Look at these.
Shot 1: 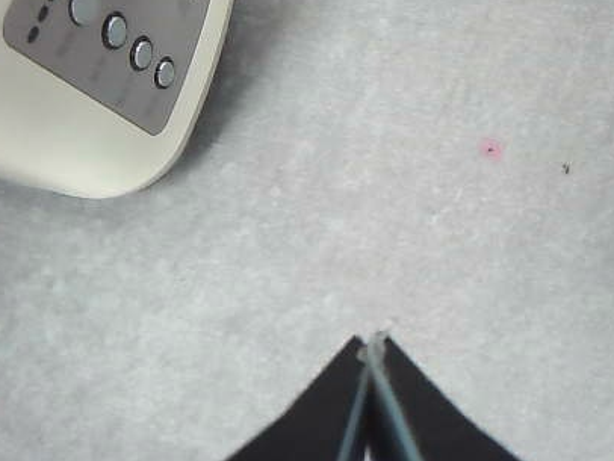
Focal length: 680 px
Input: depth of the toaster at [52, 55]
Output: 9.4 inches
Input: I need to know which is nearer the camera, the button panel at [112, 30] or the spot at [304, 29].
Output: The button panel at [112, 30]
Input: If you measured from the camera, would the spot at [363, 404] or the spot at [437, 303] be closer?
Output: The spot at [363, 404]
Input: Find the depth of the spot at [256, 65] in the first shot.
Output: 14.2 inches
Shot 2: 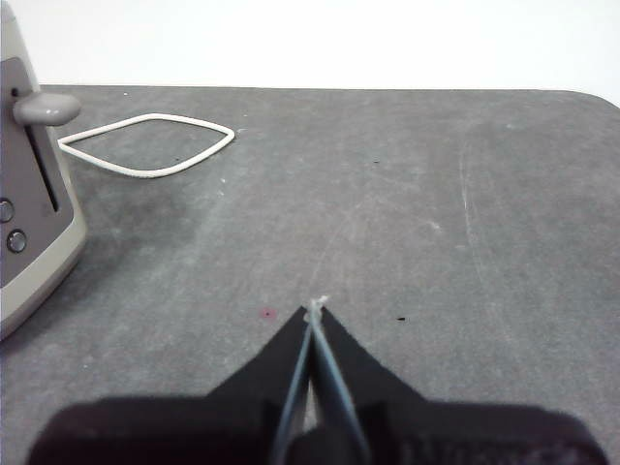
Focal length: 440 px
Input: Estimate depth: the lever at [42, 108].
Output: 9.4 inches
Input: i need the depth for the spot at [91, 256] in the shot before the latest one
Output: 14.4 inches
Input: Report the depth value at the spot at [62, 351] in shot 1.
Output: 14.3 inches
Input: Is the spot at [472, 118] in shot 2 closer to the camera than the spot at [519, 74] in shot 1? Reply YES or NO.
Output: NO
